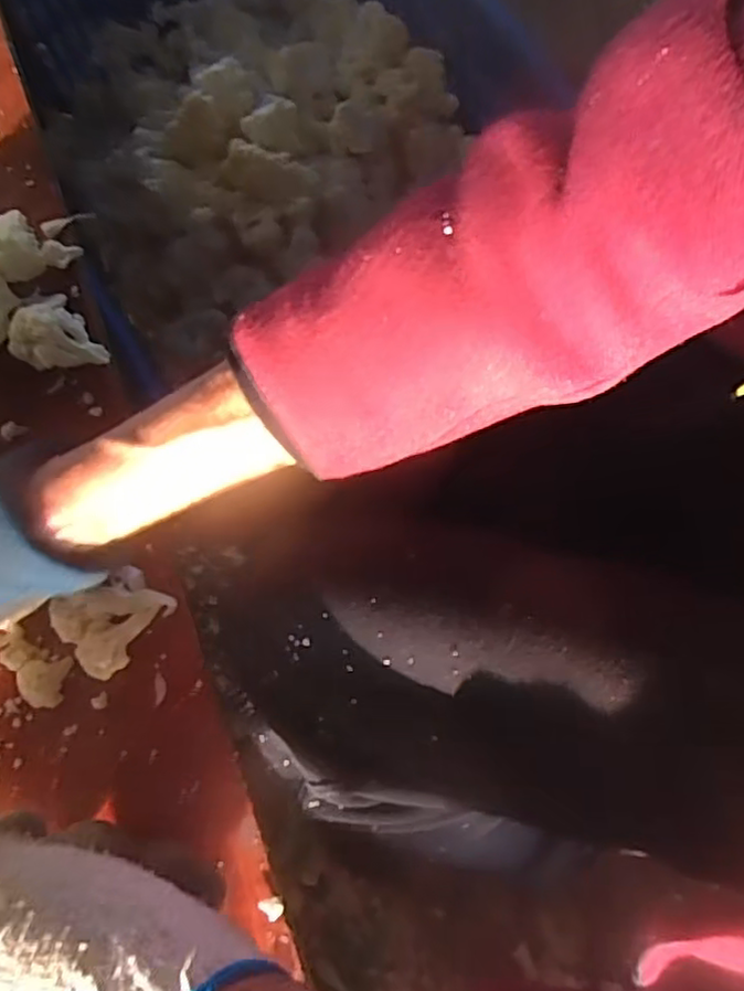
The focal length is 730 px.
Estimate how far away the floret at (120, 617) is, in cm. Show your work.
Opposite edges: (81, 668), (173, 597)
Real span ≈ 5.0 cm
Span in pixels = √((173 - 81)² + (668 - 597)²) = 116 px
Distance = focal length × real span / span in pixels = 730 × 5.0 / 116 = 31.5 cm
